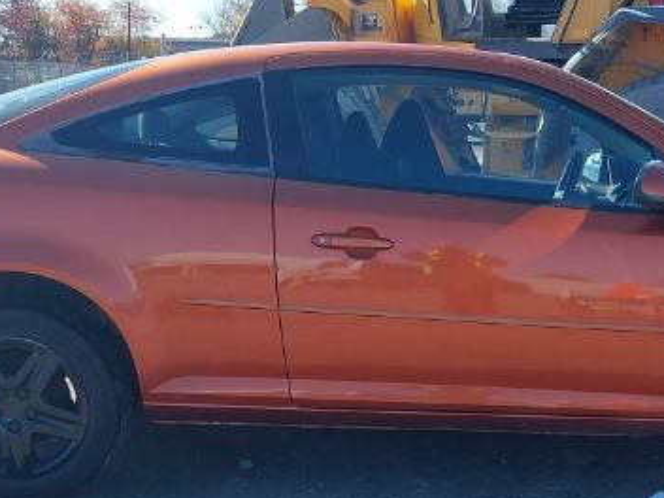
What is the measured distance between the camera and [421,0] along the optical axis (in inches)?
422

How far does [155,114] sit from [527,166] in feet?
4.58

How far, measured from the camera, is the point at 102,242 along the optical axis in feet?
16.0

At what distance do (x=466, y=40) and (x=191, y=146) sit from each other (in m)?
5.91

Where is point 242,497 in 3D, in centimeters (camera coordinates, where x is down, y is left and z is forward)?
(96, 35, 511)

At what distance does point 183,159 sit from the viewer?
501 cm

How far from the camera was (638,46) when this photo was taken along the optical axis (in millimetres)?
9588

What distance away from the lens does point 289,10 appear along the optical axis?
11009 millimetres

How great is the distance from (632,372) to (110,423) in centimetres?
194

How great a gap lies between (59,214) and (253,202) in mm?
701

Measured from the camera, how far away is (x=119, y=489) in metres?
5.20

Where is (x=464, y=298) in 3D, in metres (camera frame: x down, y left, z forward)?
(0.18, -0.48, 4.75)

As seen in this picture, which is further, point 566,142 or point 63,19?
point 63,19

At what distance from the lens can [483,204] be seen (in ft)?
15.8

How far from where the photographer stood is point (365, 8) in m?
10.6

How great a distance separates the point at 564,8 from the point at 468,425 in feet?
19.5

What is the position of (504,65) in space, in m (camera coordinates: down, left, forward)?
(-0.69, -0.65, 5.02)

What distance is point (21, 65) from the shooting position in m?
29.7

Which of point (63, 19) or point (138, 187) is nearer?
point (138, 187)

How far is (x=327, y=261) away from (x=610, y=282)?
3.35 ft

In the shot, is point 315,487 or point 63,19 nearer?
point 315,487
